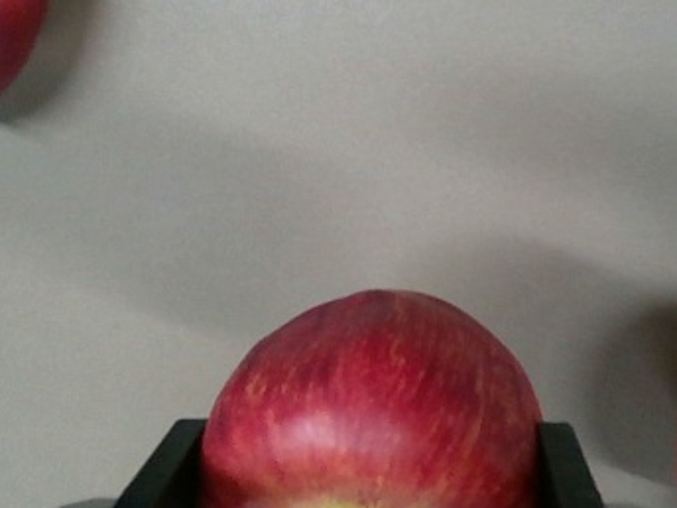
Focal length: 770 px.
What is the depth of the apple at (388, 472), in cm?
14.0
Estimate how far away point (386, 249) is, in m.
0.274
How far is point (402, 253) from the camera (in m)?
0.274
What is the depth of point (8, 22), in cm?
23.0
